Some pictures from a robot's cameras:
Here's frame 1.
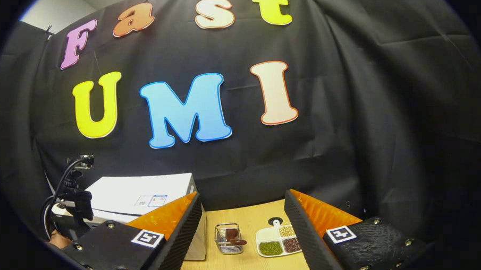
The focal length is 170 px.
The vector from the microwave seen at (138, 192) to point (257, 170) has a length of 474 millimeters.
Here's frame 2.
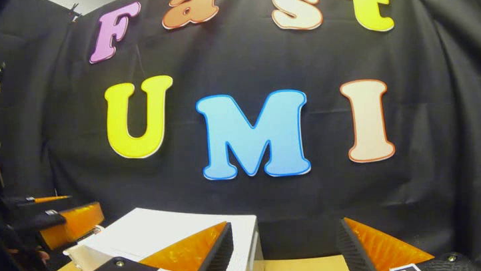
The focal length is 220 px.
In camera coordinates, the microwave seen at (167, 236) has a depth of 454 millimeters.
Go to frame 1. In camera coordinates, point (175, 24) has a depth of 542 millimeters.
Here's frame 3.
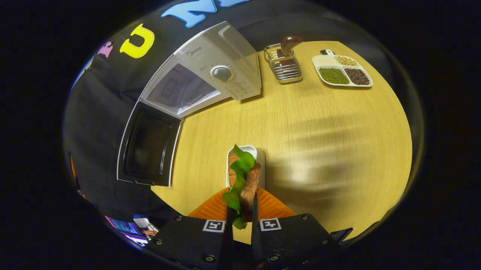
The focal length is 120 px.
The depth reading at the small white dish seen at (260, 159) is 230 millimeters.
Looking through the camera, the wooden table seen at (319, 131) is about 210 millimeters away.
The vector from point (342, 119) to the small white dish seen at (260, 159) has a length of 205 millimeters.
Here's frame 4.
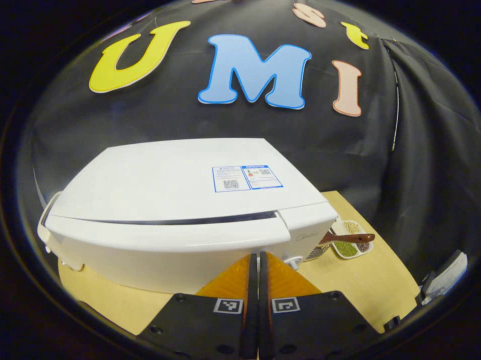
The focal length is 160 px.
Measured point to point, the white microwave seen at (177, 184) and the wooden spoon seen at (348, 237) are 332 millimeters apart.
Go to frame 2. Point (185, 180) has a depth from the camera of 680 millimeters.
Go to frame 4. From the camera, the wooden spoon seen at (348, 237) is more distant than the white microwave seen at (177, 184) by 58 millimeters.
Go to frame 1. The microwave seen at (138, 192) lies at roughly 425 millimeters from the camera.
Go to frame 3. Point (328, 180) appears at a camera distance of 169 millimeters.
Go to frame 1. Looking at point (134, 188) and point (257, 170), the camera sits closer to point (134, 188).
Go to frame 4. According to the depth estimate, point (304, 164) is 610 millimeters from the camera.
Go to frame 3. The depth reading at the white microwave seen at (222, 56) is 179 millimeters.
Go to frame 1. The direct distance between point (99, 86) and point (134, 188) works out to 506 millimeters.
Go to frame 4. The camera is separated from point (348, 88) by 445 millimeters.
